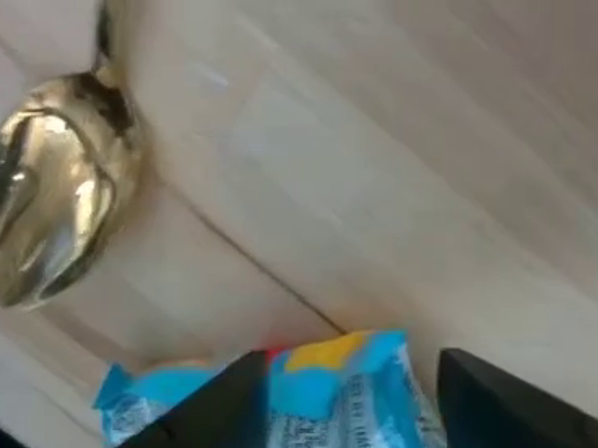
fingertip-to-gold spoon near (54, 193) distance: 8.3 centimetres
